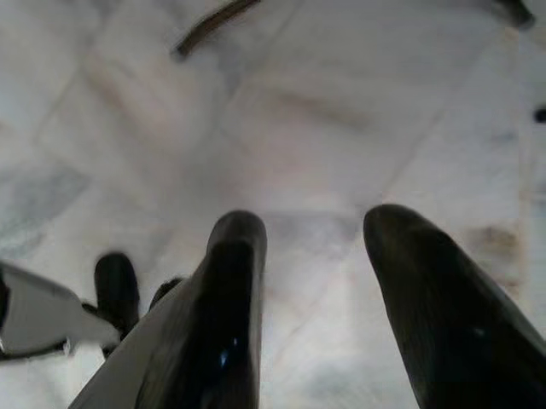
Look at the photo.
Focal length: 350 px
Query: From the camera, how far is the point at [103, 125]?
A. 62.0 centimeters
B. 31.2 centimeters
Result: A.
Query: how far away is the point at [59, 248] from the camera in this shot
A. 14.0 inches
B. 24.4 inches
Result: B.
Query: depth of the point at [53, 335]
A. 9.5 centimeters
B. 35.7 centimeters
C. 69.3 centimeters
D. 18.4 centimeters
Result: B.
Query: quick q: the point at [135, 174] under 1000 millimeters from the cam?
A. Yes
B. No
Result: A.
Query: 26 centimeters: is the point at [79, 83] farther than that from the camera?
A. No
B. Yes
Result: B.
